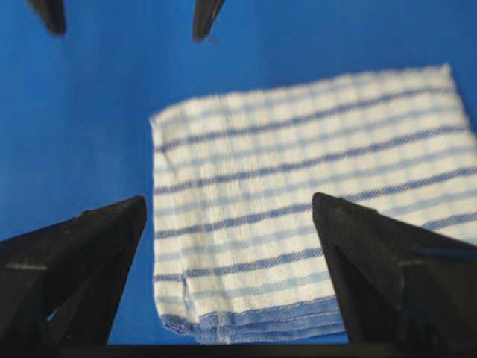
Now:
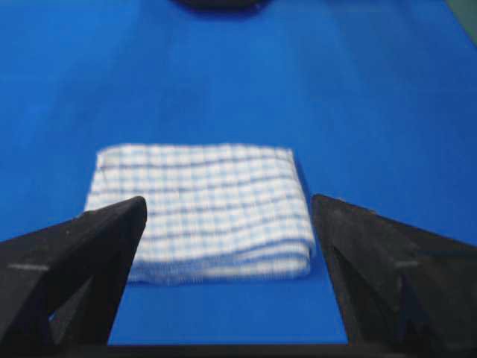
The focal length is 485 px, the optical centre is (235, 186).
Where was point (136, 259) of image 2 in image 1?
[244, 309]
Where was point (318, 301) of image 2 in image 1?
out of view
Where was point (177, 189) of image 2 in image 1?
[279, 168]
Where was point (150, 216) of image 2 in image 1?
[248, 223]
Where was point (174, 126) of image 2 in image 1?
[252, 41]
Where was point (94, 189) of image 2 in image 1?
[157, 184]
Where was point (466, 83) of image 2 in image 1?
out of view
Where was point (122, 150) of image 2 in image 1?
[186, 110]
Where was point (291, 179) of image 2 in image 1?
[461, 132]
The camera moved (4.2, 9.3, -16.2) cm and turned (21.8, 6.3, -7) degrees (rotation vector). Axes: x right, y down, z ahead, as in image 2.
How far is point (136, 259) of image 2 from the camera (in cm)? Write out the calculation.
Same point in image 1: (244, 309)
Lens distortion: small
With the camera's turn undone = (244, 309) rotated by (-21.8, -6.3, 7) degrees = (155, 537)
Disparity in y = 537 - 259 = 278 px
Pixels from centre = 537 - 186 = 351 px
Depth = (focal length * move down - pixels from centre * move ahead) / disparity = (485 * 9.3 - 351 * (-16.2)) / 278 = (4510.5 - (-5686.2)) / 278 = 10196.7 / 278 = 36.7 cm
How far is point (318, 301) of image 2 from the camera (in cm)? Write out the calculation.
Same point in image 1: out of view, so can't triangulate
Estimated depth ~ 35.5 cm
